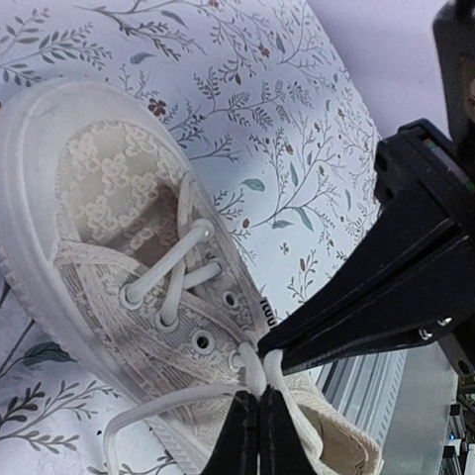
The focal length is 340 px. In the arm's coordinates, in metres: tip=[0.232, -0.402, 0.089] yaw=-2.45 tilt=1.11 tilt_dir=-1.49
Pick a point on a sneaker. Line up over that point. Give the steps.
Sneaker: pixel (138, 266)
Going straight down, the gripper lands at: (201, 395)
Gap right in the image ≈ -0.025 m
Gap up in the image ≈ 0.043 m
Image right, in the arm's axes = (cos(yaw), sin(yaw)) = (cos(-2.45), sin(-2.45)) = (-0.770, -0.638)
Image up, in the arm's axes = (-sin(yaw), cos(yaw)) = (0.638, -0.770)
Move = gap right × image right + gap up × image up = -0.025 × (-0.770, -0.638) + 0.043 × (0.638, -0.770) = (0.047, -0.017) m
Target = tip + move = (0.232, -0.402) + (0.047, -0.017) = (0.279, -0.419) m
Length of the move = √(0.047² + (-0.017)²) = 0.050 m
Lined up to begin with (within 0.02 m)? 0.050 ≥ 0.02, so no
